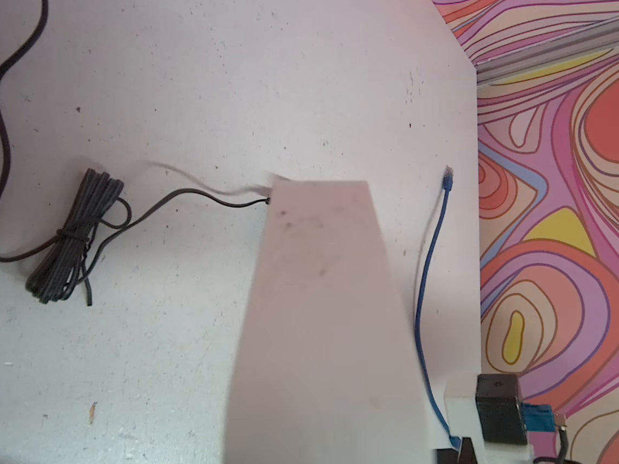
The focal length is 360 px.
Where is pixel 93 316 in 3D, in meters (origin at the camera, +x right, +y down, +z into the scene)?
(-0.110, 0.040, 0.190)

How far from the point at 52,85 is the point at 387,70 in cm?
36.6

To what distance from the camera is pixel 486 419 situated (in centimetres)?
22.8

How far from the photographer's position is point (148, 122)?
216 millimetres

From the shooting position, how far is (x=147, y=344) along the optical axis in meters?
0.210

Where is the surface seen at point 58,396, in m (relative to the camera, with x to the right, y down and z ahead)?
(-0.119, 0.073, 0.177)

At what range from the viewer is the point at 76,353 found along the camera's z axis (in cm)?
18.4

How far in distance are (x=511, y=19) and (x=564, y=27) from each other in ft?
0.355

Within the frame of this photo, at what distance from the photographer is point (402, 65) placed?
1.561ft

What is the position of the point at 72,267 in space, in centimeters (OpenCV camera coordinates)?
(-10.8, 1.5, 17.1)

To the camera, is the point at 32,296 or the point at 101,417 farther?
the point at 101,417

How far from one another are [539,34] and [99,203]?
32.15 inches

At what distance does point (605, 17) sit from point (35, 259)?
885 mm

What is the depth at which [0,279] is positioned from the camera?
0.163 m

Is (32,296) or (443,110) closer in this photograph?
(32,296)

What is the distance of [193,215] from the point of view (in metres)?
0.235

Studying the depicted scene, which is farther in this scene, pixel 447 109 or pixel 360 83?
pixel 447 109

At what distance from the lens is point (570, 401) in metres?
0.620

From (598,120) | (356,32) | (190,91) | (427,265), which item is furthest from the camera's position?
(598,120)

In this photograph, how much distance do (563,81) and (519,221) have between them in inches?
10.53

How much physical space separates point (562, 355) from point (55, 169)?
77.1 centimetres

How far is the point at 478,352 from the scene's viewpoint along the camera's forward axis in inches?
25.96

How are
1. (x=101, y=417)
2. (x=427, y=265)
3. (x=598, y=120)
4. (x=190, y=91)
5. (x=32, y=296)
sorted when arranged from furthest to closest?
(x=598, y=120) → (x=427, y=265) → (x=190, y=91) → (x=101, y=417) → (x=32, y=296)
